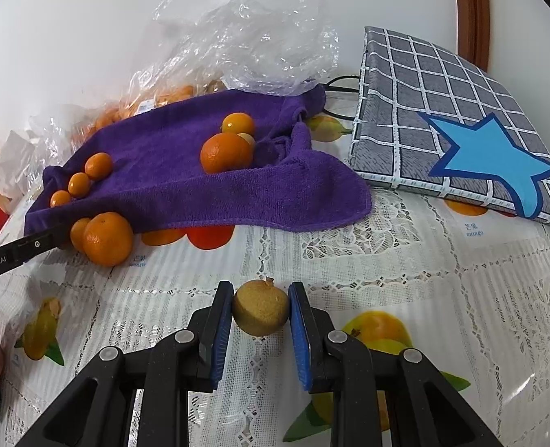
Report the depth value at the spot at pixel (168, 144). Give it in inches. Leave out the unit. 11.3
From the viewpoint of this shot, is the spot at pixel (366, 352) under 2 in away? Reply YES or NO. NO
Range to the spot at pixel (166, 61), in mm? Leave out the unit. 373
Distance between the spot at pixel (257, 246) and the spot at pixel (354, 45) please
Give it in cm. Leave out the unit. 44.8
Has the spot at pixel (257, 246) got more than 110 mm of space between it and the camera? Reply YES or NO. YES
